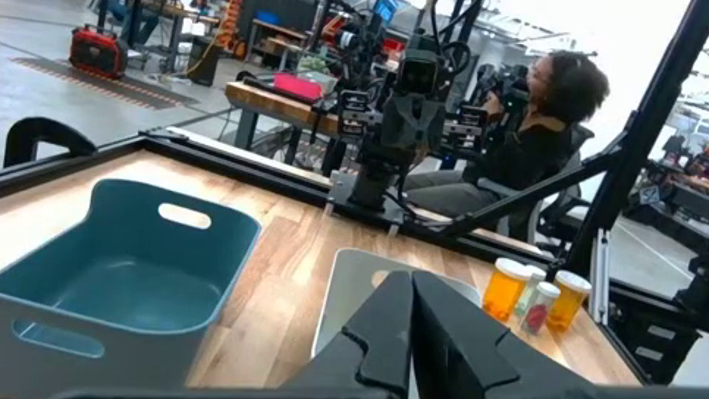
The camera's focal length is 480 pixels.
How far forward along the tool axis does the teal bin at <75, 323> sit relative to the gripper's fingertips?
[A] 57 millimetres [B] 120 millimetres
B
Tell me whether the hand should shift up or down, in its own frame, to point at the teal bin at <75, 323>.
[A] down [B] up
A
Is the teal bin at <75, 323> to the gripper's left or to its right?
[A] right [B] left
B
